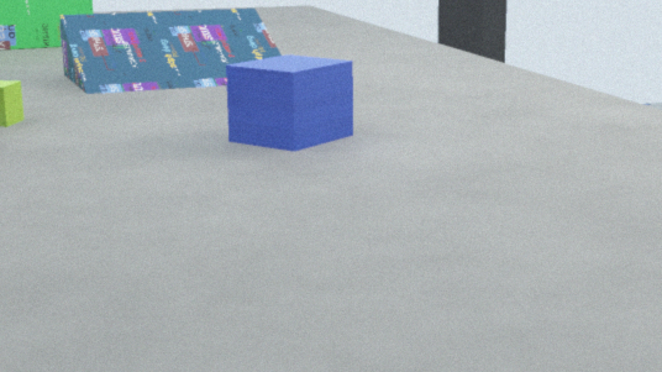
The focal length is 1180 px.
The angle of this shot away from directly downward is 76°.
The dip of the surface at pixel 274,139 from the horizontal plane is 90°.
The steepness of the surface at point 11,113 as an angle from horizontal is 89°.
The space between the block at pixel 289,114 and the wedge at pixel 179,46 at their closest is 6 inches.
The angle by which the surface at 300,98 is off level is 90°.
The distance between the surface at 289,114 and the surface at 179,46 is 10 inches.
